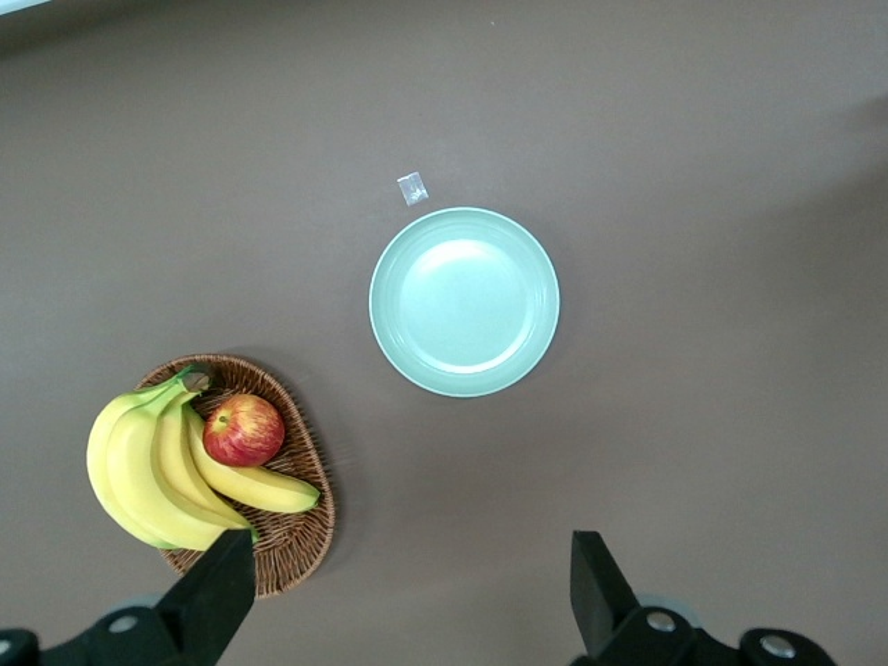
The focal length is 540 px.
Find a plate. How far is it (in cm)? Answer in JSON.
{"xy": [464, 285], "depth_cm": 57.9}
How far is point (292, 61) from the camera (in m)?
0.558
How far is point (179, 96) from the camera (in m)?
0.563
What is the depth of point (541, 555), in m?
0.613
